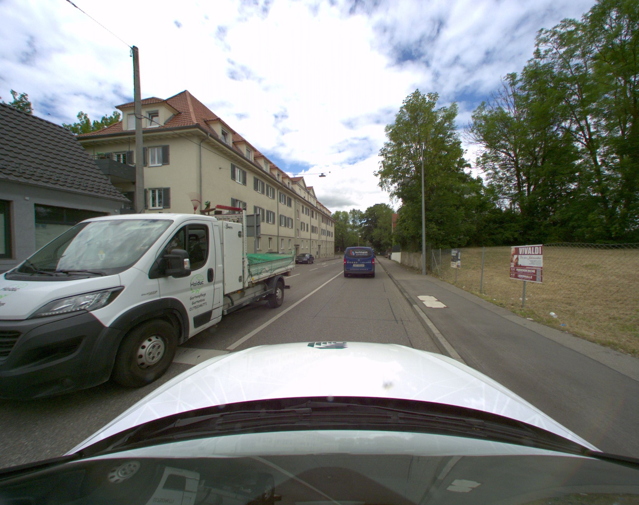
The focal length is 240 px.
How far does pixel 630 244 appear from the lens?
14.4 meters

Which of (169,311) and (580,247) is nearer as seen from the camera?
(169,311)

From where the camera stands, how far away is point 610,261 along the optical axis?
9221 millimetres

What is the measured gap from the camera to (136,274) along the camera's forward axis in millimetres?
2724

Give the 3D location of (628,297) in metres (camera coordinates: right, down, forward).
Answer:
(7.02, 1.05, 5.51)

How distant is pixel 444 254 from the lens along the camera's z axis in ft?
53.2

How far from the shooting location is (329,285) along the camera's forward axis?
35.5 ft

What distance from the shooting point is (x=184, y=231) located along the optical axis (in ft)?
11.6

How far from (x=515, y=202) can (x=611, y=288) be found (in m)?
19.7

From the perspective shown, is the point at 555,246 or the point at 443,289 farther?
the point at 555,246

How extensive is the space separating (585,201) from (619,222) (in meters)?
2.64

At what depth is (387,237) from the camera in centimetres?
5958

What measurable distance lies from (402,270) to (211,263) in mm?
16549

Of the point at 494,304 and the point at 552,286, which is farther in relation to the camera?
the point at 552,286

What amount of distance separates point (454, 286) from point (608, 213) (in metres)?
13.1

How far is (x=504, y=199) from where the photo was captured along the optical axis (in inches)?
866

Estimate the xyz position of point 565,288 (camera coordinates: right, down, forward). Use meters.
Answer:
(7.37, 1.11, 7.30)

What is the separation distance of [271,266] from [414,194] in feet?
43.9

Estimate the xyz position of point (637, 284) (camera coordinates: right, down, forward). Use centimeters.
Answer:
(828, 88, 632)

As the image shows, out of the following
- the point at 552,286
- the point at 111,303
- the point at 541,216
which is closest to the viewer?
the point at 111,303

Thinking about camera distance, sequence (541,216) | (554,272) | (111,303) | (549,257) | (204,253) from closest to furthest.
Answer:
(111,303) < (204,253) < (554,272) < (549,257) < (541,216)

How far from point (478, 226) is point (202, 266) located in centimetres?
2367

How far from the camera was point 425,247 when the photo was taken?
595 inches
